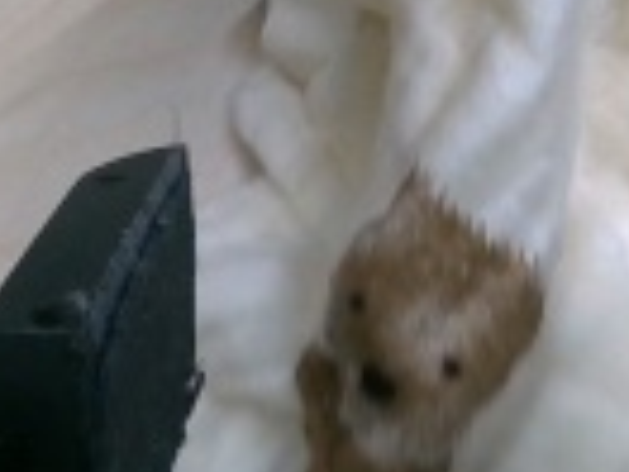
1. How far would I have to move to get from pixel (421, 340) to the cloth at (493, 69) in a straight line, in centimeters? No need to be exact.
3cm
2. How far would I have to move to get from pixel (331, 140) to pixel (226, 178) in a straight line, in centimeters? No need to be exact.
2cm
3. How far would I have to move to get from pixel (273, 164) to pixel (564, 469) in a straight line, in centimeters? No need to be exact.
7cm
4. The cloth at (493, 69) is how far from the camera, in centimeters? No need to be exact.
11cm
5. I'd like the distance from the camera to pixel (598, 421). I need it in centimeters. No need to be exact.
12cm
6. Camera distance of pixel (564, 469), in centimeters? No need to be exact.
12cm
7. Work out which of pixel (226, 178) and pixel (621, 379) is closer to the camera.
pixel (621, 379)
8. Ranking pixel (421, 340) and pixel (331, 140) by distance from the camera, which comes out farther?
pixel (331, 140)
